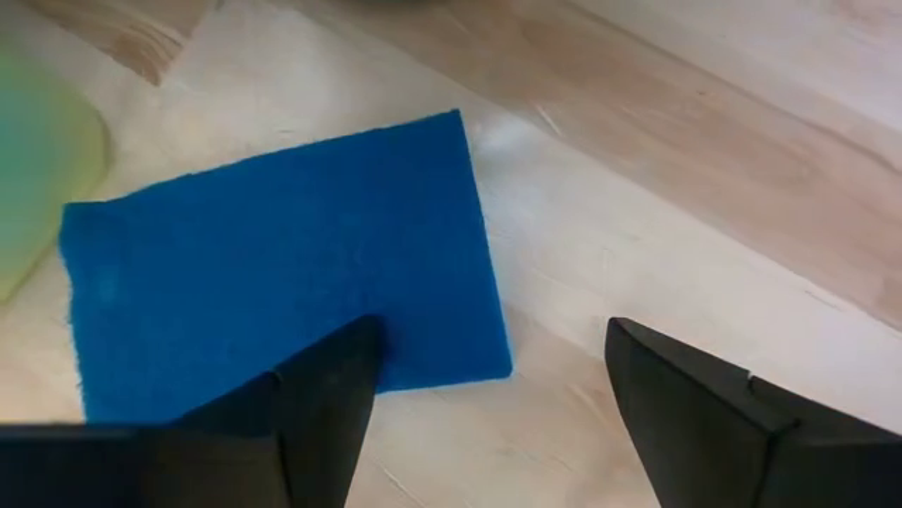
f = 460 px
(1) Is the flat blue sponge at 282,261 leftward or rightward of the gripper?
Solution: left
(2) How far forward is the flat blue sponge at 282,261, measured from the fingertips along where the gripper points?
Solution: 0.012 m
